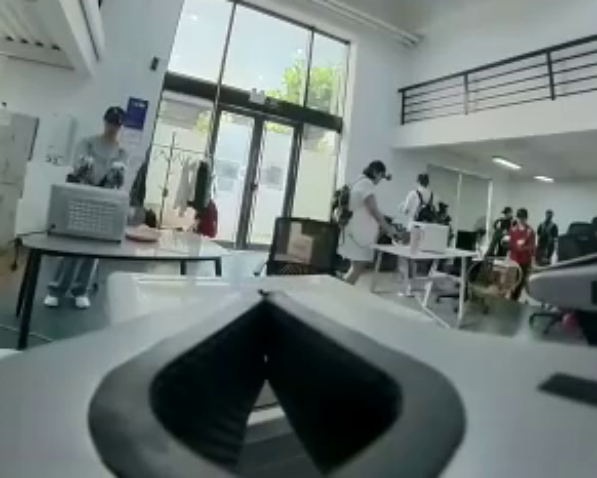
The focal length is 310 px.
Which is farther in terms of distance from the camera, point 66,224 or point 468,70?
point 468,70

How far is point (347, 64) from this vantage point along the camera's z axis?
5750 millimetres

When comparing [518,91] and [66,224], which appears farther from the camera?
[518,91]

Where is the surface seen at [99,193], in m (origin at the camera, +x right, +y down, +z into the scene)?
(-1.090, -0.195, 1.508)

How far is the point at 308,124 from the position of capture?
18.702 feet

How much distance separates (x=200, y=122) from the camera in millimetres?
4648

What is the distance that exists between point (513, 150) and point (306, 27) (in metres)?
4.69

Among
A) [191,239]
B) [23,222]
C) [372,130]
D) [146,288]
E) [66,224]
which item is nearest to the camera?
[146,288]

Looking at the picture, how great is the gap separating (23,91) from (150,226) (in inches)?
109.54

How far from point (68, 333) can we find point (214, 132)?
3859 mm

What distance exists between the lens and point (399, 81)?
20.236 ft

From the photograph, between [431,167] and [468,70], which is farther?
[431,167]

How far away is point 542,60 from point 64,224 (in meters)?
6.30

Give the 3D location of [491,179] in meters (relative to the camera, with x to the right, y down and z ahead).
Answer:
(4.693, -1.185, 6.992)

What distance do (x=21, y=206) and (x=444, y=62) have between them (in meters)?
7.68

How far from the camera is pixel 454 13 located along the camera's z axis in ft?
16.34

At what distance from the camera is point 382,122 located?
6.12 metres

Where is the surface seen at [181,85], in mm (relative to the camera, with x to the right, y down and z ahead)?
(-1899, -2424, 4348)

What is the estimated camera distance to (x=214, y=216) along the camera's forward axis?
15.926ft

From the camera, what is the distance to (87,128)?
361.8 centimetres

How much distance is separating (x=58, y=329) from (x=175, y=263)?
1105mm

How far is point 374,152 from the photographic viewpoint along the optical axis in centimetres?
613.7

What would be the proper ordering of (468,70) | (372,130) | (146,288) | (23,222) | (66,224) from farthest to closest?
(372,130) → (468,70) → (23,222) → (66,224) → (146,288)
